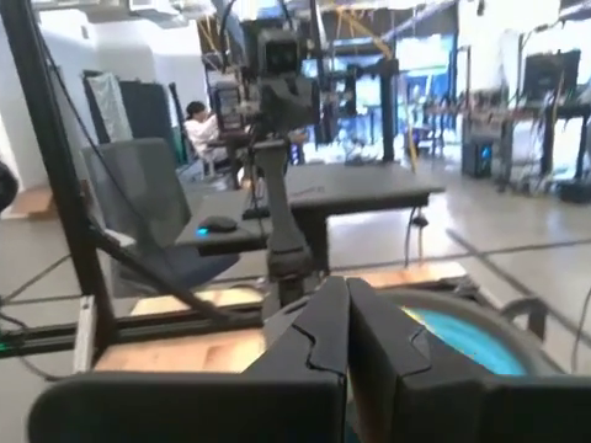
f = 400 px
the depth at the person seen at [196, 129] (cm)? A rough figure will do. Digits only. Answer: 437
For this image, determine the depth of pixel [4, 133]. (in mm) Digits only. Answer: 4771
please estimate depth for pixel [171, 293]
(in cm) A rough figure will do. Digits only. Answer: 74
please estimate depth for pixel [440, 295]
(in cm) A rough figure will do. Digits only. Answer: 37
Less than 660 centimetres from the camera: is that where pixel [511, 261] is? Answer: Yep.
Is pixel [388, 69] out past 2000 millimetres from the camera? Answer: Nope.
